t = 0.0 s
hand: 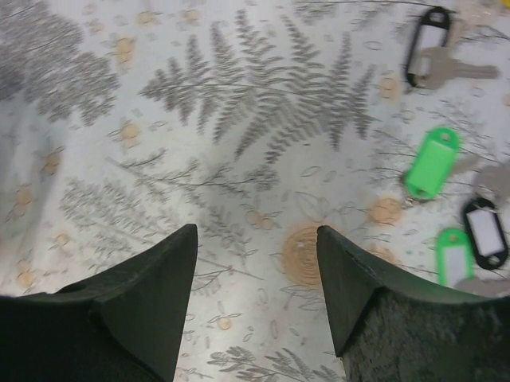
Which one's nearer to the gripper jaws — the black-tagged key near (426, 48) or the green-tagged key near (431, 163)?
Looks like the green-tagged key.
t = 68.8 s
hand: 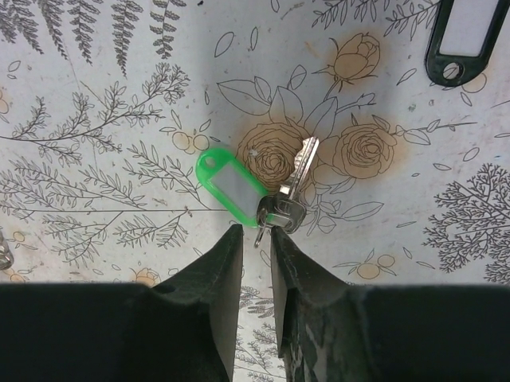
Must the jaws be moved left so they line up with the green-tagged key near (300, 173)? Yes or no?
No
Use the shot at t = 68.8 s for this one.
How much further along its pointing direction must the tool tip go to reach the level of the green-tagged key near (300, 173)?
2.2 cm from the fingertips.
